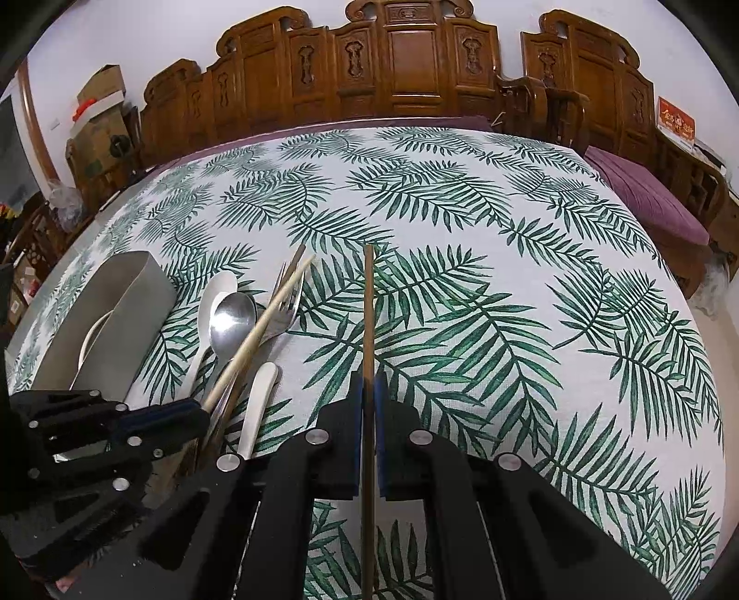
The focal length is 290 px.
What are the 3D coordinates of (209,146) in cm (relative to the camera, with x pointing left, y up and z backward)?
(86.9, 90.8, -118.9)

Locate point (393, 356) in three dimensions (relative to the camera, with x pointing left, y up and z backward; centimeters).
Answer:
(-1.6, -2.8, -17.5)

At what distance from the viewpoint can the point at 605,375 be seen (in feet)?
0.460

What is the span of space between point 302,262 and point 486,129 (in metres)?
0.921

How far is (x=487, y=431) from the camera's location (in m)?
0.136

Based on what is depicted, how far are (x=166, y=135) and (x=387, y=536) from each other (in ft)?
6.692

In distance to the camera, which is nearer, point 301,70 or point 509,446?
point 509,446

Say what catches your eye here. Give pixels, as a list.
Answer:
- dark chopstick (368, 314)

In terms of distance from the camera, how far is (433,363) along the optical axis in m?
0.168

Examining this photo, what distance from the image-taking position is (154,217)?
39.8cm

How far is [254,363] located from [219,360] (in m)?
0.030

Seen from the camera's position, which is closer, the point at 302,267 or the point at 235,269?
the point at 302,267

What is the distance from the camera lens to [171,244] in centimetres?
31.1

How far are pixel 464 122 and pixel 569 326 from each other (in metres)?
0.997

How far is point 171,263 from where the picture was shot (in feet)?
0.919

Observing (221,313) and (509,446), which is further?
(221,313)

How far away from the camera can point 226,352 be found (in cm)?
18.0

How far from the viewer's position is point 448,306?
0.194 meters
